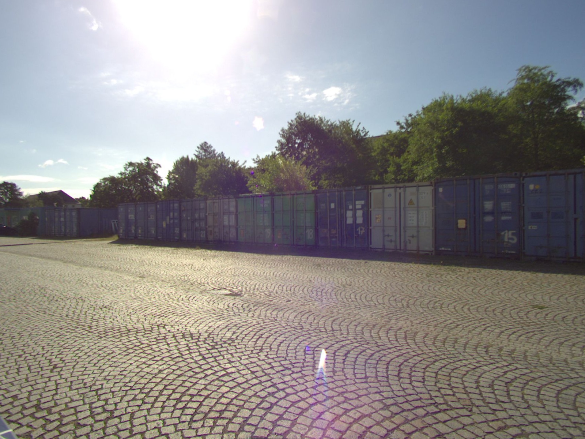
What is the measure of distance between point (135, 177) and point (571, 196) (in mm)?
67359

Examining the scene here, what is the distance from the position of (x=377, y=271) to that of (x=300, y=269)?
6.92 ft

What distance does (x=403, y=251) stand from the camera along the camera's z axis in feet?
45.5

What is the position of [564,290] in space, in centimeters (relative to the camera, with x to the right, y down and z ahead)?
(512, 130, 733)

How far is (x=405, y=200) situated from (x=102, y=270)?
10.8m

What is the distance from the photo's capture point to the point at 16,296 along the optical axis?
22.8ft

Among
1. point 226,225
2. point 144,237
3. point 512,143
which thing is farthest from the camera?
point 512,143

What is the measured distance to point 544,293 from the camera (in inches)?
277

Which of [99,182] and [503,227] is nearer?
[503,227]

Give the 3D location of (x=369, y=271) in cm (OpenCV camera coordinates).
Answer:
(206, 135, 1001)

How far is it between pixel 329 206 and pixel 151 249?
9.03 metres

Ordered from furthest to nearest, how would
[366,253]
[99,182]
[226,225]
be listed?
1. [99,182]
2. [226,225]
3. [366,253]

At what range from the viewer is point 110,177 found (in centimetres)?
6725

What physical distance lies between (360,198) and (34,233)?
124ft

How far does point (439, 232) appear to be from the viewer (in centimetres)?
1313

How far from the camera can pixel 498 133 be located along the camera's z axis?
31.8 meters

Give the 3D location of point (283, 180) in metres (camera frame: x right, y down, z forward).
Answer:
(-0.68, -2.70, 25.71)

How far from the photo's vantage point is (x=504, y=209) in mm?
12005

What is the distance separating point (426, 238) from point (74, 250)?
17007mm

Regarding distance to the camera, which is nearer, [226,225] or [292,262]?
[292,262]

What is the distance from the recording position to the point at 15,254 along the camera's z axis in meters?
17.4

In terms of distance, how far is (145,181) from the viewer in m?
67.7

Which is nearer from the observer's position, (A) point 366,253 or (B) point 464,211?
(B) point 464,211
